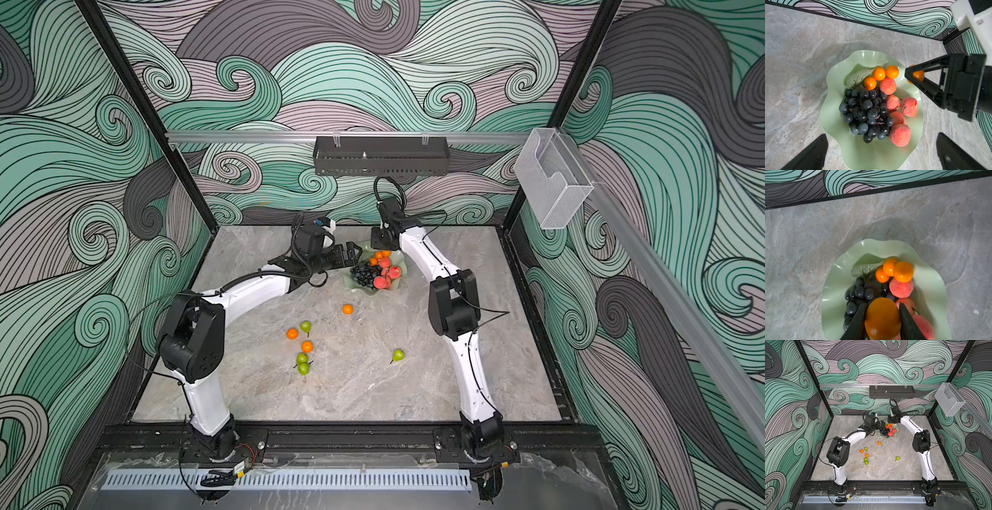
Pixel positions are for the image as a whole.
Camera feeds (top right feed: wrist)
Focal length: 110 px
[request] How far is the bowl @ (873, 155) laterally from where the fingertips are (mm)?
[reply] 14 mm left
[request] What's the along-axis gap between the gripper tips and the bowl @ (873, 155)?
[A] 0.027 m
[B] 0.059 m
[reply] [B]
